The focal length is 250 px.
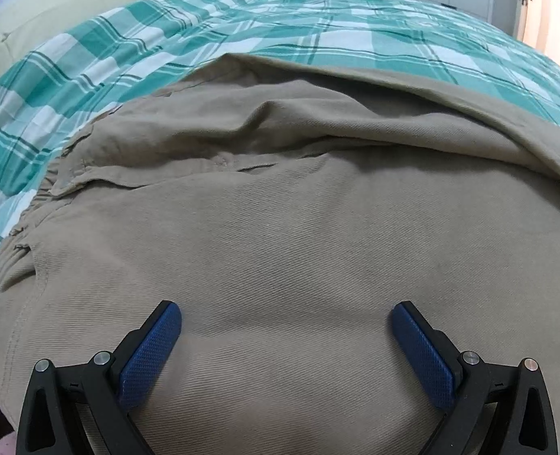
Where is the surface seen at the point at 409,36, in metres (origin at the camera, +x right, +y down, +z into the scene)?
(0.216, -0.327, 0.289)

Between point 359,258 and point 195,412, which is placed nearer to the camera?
point 195,412

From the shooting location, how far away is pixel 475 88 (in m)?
0.195

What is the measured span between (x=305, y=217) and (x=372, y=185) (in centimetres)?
4.2

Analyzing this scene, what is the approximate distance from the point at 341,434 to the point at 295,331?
46mm

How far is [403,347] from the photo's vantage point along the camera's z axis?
8.1 cm

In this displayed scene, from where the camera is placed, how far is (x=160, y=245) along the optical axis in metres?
0.115

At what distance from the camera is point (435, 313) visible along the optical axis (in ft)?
0.279

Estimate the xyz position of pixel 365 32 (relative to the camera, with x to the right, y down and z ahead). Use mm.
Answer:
(136, -319, 300)

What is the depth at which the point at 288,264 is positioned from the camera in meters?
0.102

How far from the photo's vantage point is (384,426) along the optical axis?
6.3cm

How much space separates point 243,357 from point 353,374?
42mm

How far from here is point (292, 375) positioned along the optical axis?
8.1cm

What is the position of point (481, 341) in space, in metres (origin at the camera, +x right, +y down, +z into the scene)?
(0.085, 0.048, 0.072)

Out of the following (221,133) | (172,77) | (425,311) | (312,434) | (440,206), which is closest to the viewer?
(312,434)

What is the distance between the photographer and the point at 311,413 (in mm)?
72

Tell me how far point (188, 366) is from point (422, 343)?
8.8 cm

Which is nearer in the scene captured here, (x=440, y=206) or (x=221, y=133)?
(x=440, y=206)

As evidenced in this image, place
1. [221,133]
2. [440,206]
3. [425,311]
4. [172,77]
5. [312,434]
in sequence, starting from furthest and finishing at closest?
1. [172,77]
2. [221,133]
3. [440,206]
4. [425,311]
5. [312,434]

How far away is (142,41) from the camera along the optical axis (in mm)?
404

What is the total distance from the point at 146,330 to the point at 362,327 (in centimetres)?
8.3

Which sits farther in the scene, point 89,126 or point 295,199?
point 89,126

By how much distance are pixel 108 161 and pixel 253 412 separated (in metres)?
0.192
